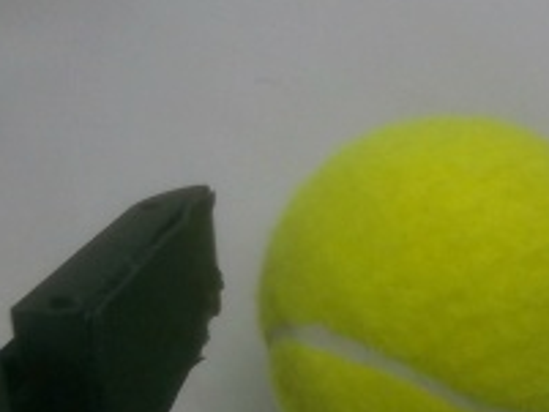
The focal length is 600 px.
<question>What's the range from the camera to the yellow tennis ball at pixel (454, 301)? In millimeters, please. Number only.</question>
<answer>76</answer>
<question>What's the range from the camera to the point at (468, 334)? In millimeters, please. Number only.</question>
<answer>75</answer>
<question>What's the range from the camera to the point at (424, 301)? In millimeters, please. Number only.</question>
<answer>77</answer>
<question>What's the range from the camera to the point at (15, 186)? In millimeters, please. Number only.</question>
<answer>181</answer>
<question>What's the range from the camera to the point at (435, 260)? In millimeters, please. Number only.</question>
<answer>78</answer>
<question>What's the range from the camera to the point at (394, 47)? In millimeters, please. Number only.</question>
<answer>195</answer>
